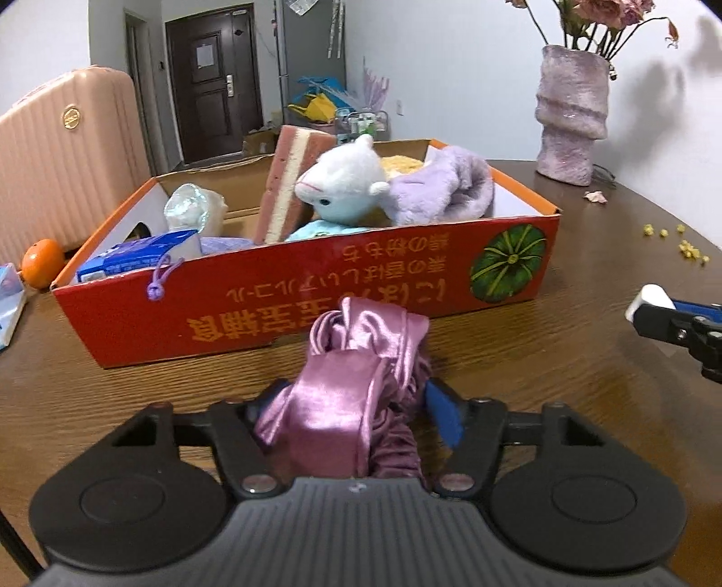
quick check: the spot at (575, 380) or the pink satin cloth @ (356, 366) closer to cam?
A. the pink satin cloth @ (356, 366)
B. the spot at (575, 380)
A
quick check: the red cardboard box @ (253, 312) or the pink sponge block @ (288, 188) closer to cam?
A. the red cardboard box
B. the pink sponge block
A
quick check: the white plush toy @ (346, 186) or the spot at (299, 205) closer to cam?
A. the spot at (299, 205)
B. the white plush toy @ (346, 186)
B
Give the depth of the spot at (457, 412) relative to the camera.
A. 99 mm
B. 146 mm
A
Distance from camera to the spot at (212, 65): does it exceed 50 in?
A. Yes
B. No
A
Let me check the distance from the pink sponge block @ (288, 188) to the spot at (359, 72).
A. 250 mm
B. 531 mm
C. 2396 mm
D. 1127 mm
C
